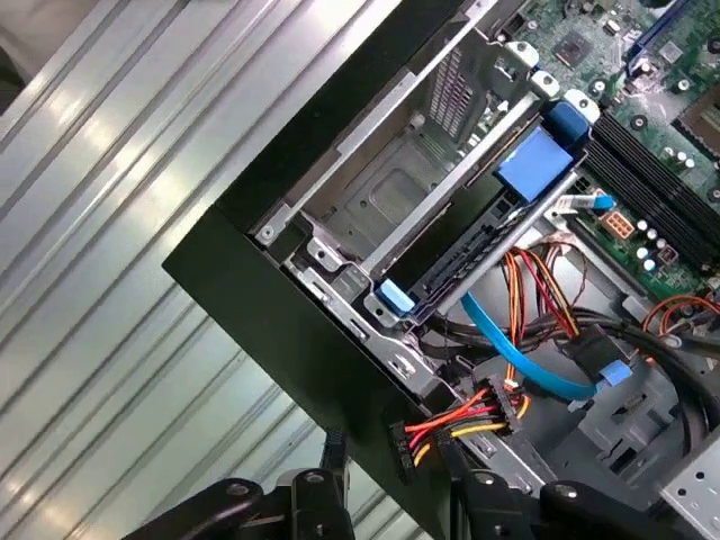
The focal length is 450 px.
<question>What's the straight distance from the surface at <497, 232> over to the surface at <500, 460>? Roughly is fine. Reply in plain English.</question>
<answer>The actual distance between the surface at <497, 232> and the surface at <500, 460> is close to 99 millimeters.</answer>
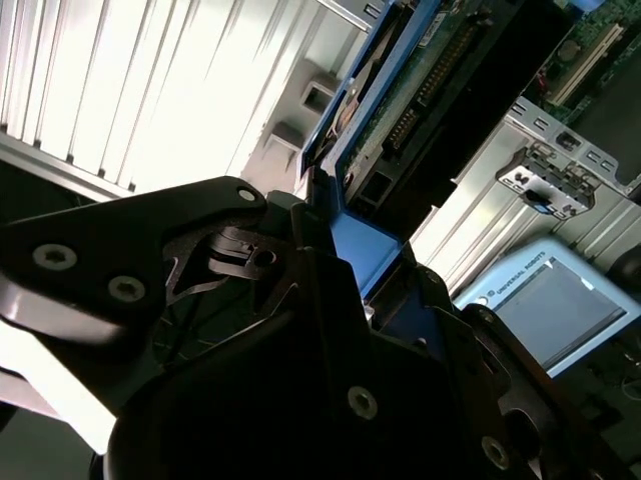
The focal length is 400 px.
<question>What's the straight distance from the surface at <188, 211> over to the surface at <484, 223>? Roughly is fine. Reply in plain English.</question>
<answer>The actual distance between the surface at <188, 211> and the surface at <484, 223> is close to 504 millimeters.</answer>
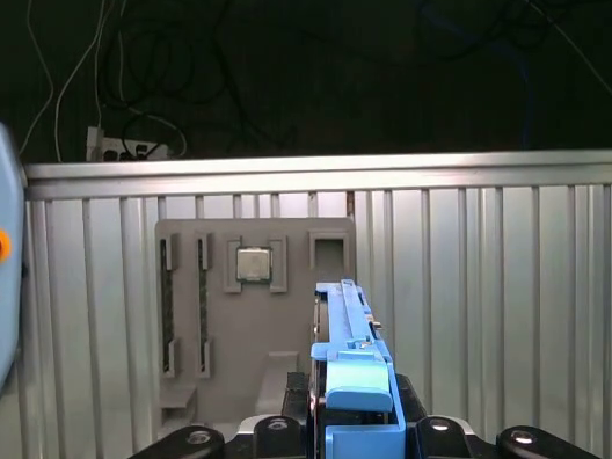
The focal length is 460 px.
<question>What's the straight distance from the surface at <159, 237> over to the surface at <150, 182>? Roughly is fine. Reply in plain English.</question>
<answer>The actual distance between the surface at <159, 237> and the surface at <150, 182> is close to 66 millimeters.</answer>
